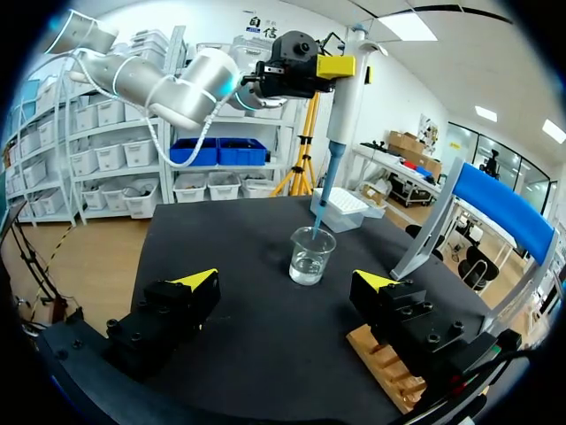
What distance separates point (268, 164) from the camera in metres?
1.698

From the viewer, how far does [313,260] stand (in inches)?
10.52

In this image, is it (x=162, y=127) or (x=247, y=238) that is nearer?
(x=247, y=238)

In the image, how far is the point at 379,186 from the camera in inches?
105.78

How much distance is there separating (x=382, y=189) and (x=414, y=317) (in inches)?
116.44

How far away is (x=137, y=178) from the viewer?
4.690 ft

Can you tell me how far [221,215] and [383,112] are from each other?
10.600 feet

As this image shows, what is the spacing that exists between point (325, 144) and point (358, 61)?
2467 millimetres

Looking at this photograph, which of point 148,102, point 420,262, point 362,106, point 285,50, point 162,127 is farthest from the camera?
point 362,106

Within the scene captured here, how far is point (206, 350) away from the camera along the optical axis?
0.549 ft

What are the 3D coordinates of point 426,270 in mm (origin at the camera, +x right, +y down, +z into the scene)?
(345, 158, 344)

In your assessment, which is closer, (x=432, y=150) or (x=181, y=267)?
(x=181, y=267)

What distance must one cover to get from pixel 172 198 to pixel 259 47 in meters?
1.844

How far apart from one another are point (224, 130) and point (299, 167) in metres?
0.974

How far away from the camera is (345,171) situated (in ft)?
9.107

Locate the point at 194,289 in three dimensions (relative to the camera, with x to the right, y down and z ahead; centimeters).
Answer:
(-4.5, 4.0, 7.6)

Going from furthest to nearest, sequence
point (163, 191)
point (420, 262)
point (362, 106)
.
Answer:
point (362, 106), point (163, 191), point (420, 262)

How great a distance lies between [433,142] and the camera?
3.507m

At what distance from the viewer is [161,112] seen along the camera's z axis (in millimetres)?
262

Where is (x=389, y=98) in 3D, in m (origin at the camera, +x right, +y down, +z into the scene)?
(1.786, -1.872, 2.486)

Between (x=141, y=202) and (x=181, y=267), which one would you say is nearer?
(x=181, y=267)

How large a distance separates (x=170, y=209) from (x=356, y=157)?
2.806 meters

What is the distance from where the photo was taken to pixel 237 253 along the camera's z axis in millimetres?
341
